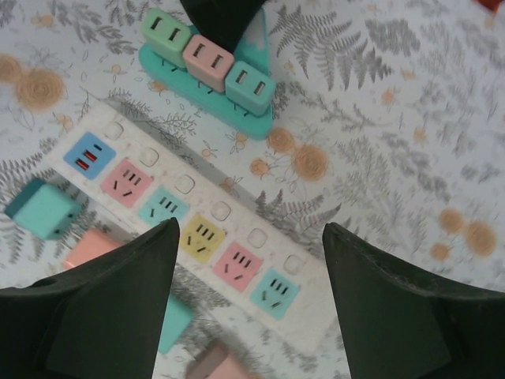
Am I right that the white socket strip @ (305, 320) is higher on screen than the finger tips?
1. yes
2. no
2. no
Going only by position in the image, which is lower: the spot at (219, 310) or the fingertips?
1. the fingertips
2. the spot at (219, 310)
2. the spot at (219, 310)
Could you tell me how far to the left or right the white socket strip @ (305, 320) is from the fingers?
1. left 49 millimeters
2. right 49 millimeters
2. right 49 millimeters
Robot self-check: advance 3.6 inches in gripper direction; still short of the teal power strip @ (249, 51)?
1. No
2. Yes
2. Yes
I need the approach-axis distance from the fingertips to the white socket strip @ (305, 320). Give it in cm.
0.8 centimeters
